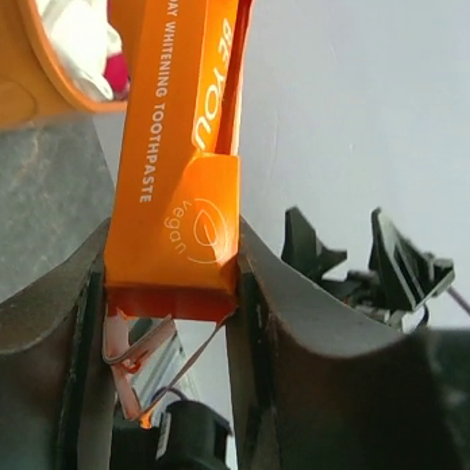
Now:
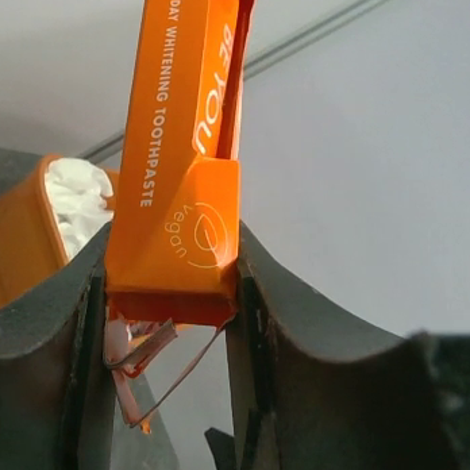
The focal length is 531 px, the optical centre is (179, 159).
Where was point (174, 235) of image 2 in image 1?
moved
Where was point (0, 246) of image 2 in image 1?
out of view
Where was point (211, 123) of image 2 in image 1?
moved
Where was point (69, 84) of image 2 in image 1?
out of view
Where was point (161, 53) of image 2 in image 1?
moved
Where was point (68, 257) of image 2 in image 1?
out of view
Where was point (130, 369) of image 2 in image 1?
on the gripper
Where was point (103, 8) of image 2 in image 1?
out of view
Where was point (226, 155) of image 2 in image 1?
moved
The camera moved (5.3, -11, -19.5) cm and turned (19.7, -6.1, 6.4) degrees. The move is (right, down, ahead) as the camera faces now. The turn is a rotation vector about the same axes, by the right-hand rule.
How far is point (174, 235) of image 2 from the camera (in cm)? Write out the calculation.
Same point in image 1: it moved, so can't triangulate
Depth ≈ 11.0 cm
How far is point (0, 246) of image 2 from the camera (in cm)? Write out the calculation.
Same point in image 1: out of view, so can't triangulate
Depth ≈ 69.0 cm
